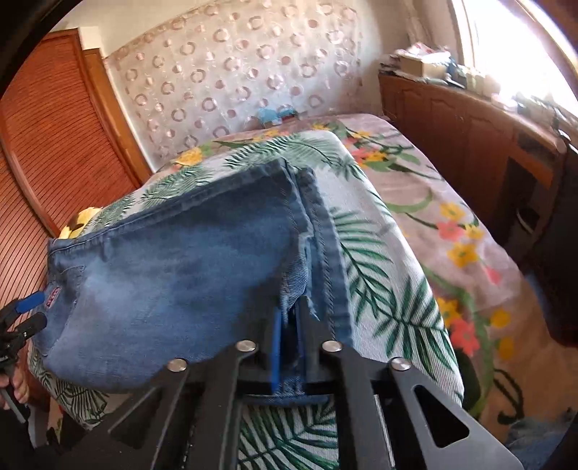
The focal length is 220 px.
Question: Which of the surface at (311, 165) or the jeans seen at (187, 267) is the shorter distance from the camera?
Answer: The jeans seen at (187, 267)

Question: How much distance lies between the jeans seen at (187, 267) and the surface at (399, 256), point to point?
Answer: About 17.5 centimeters

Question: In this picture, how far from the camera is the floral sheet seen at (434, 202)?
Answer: About 54.1 centimeters

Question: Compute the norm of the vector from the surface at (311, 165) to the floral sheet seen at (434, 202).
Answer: About 48.0 centimeters

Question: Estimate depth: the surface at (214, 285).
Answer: About 16.6 centimeters

